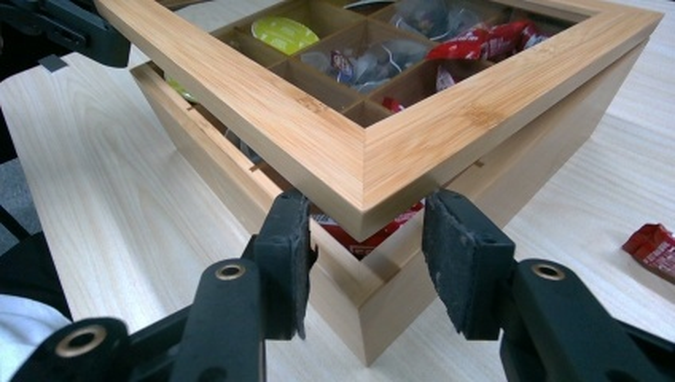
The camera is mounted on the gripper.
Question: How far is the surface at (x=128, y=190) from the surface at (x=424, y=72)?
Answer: 232 millimetres or so.

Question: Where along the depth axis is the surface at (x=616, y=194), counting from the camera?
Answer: Approximately 216 millimetres.

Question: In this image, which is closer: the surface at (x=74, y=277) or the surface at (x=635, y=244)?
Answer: The surface at (x=635, y=244), I think.

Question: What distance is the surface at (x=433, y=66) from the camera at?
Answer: 205 millimetres.

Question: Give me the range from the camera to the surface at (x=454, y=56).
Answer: Somewhere near 177 millimetres.

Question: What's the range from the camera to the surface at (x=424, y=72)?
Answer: It's about 202 millimetres away.

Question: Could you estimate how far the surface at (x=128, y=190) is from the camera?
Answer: I'd estimate 265 millimetres.

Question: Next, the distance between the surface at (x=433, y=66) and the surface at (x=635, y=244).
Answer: Estimated: 147 millimetres.

